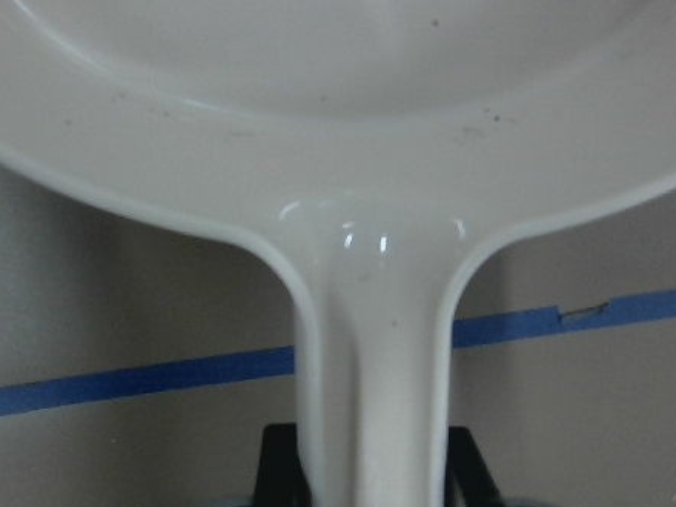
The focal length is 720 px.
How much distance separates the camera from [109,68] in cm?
18.3

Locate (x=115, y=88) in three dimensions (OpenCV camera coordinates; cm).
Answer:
(-5.6, -4.1, 18.0)

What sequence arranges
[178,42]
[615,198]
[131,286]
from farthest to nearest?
[131,286] → [178,42] → [615,198]

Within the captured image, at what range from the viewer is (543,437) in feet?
0.80

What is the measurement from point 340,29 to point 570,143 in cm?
6.6

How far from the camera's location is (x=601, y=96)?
0.569 ft

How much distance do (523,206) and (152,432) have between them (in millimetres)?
147

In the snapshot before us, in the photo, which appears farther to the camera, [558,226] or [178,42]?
[178,42]

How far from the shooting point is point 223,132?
0.18 meters

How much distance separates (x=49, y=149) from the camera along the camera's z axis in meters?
0.14

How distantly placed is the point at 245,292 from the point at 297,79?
0.07 metres

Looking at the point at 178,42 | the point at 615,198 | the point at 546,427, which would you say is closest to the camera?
the point at 615,198

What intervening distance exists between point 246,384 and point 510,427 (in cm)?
9.0

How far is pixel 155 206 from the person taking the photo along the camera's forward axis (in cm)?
14.1

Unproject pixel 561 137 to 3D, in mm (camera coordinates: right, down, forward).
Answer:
(51, -27, 168)

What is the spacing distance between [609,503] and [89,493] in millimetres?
183

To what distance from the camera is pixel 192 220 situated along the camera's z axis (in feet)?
0.47

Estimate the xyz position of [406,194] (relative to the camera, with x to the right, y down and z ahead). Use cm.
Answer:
(1.5, -1.3, 15.8)

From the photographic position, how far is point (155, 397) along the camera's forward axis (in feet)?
0.75

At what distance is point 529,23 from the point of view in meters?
0.19

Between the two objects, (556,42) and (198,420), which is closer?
(556,42)

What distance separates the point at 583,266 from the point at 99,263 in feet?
0.48

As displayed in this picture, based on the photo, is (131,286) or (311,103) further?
(131,286)
